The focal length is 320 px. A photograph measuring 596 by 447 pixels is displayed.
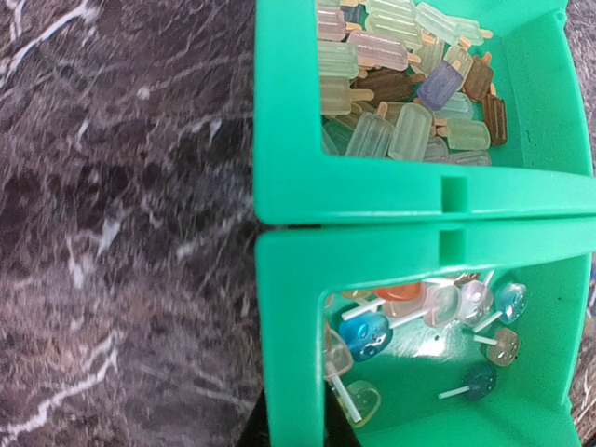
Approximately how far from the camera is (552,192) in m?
0.060

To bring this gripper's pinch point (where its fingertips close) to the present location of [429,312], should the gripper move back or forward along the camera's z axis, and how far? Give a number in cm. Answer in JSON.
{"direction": "forward", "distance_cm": 3.9}

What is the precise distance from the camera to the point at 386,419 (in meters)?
0.135

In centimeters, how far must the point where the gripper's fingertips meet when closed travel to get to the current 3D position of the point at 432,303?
7.6

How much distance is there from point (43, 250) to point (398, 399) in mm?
201

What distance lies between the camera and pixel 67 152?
135 millimetres

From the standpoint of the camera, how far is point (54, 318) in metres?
0.141

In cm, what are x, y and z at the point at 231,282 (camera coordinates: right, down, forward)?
(-2.8, 2.8, 15.1)

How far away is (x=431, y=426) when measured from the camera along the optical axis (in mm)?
134

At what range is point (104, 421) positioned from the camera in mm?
150

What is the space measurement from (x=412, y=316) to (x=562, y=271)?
8.8 cm

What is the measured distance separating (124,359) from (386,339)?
136 mm

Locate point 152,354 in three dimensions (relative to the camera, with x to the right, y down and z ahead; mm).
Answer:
(-73, 69, 150)

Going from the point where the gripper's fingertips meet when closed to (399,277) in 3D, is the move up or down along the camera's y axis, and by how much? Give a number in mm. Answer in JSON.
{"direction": "up", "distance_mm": 45}

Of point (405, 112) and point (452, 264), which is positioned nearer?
point (452, 264)

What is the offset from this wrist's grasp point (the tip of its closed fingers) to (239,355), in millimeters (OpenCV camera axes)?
(-28, 14, 63)

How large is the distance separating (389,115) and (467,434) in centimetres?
16.1

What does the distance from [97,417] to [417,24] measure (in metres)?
0.284

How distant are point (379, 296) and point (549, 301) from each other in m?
0.103

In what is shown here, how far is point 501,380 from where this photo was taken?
14.6cm

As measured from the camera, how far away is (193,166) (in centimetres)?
14.4

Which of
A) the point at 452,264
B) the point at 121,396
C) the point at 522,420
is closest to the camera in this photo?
the point at 452,264

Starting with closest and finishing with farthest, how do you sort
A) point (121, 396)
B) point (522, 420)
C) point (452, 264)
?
point (452, 264), point (522, 420), point (121, 396)

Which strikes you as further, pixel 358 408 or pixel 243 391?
pixel 243 391

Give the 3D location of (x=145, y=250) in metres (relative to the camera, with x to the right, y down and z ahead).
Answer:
(-0.070, 0.013, 0.145)

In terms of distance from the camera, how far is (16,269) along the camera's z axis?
0.135 meters
